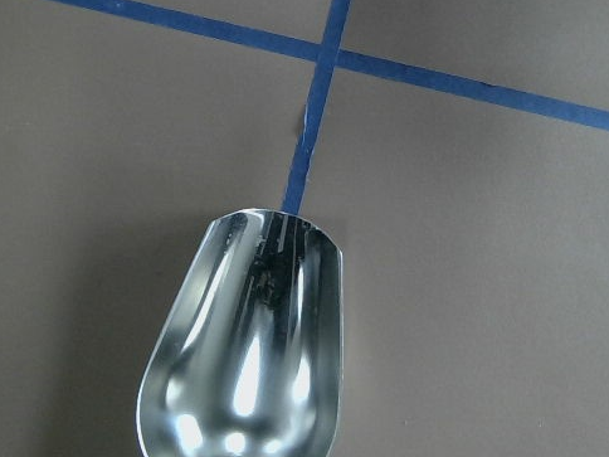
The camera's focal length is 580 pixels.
Prompt: In this photo, does the shiny metal scoop at pixel (238, 380) lie less than 500 mm from the point the shot was taken from?
Response: yes

Prompt: Need depth of the point at (4, 388) from the camera.
Response: 322 mm

Prompt: Estimate the camera's range to the point at (286, 200).
Response: 319 mm

